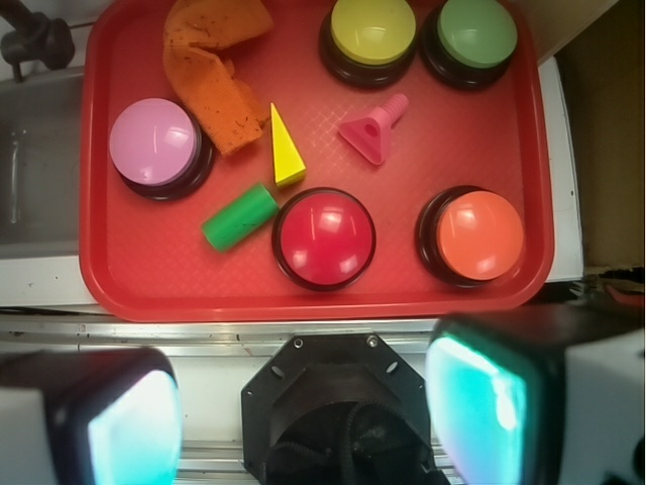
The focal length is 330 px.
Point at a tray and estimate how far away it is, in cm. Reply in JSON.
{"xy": [102, 274], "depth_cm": 27.9}
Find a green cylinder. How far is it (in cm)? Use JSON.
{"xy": [239, 216], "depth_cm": 26.2}
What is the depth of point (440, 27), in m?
0.27
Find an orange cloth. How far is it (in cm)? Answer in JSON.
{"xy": [213, 82], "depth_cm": 25.6}
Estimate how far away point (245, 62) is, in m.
0.29
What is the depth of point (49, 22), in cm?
27.8
